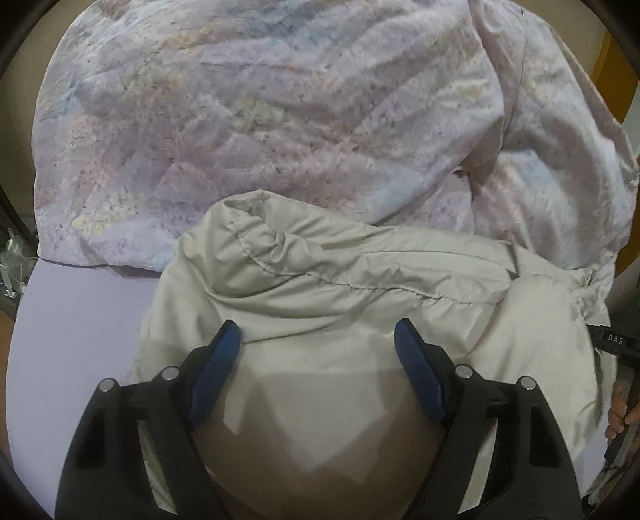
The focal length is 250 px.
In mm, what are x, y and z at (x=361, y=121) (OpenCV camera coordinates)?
(31, -101, 153)

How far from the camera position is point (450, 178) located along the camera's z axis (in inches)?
8.25

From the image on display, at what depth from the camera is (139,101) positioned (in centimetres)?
11.3

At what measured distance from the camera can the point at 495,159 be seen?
202 mm

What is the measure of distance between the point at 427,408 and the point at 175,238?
214mm

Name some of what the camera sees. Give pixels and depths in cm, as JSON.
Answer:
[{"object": "floral quilt", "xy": [260, 120], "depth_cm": 14.1}]

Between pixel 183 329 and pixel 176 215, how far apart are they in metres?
0.118

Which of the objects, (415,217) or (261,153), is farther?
(415,217)

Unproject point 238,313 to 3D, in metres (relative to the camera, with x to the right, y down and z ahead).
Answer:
(-0.042, 0.027, 0.122)

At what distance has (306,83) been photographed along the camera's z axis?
0.131 metres

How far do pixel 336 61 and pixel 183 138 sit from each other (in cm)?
12.0

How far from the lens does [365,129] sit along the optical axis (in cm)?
15.7

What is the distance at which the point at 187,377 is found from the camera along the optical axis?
7.0cm

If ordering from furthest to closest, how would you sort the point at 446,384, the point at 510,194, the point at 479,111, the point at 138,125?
1. the point at 510,194
2. the point at 479,111
3. the point at 138,125
4. the point at 446,384

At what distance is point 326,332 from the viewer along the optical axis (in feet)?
0.404

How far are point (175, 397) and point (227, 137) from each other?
15.5cm

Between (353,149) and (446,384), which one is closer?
(446,384)

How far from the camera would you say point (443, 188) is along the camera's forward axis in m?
0.204
